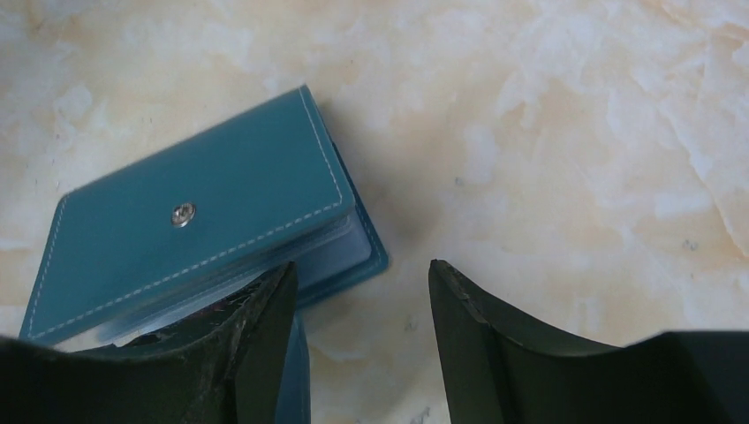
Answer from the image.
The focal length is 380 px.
**Is the teal card holder at x=238, y=203 located on the left relative to the gripper in this image?**
Yes.

